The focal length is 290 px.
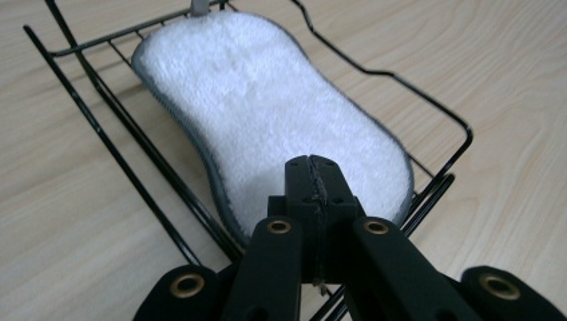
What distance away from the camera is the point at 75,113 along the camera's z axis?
0.183 meters

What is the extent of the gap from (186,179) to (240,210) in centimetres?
7.4

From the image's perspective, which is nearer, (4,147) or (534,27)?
(4,147)

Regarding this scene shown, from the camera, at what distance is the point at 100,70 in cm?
20.4

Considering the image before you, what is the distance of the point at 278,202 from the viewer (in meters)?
0.089

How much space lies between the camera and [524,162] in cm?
22.4

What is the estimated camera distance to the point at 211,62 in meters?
0.159

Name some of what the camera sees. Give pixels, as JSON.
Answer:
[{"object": "black wire basket", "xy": [100, 127]}]

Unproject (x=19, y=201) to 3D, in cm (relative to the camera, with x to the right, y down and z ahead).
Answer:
(-13.9, 2.1, 15.1)

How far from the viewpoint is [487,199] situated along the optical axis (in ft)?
0.655

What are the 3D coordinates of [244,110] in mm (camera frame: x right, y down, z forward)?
(-21, -26, 151)

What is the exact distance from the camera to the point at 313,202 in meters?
0.080

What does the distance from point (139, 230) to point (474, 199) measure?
0.212 metres

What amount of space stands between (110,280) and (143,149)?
7.5 cm

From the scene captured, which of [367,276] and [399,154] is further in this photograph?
[399,154]

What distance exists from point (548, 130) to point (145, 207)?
322 mm

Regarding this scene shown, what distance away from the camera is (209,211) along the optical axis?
164 mm

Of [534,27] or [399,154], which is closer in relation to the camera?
[399,154]
